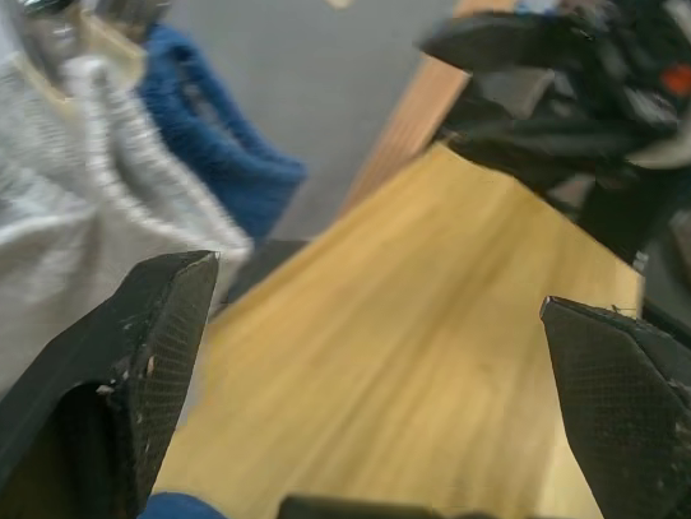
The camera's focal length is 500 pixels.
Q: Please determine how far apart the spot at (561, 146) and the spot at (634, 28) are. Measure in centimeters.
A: 5.4
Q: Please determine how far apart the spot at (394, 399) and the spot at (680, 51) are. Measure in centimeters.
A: 23.1
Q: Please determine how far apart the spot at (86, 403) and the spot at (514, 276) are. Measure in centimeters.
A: 41.6
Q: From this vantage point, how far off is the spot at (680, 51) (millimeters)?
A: 184
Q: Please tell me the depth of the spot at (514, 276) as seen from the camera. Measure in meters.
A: 0.436
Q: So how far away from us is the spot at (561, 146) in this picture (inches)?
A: 7.6
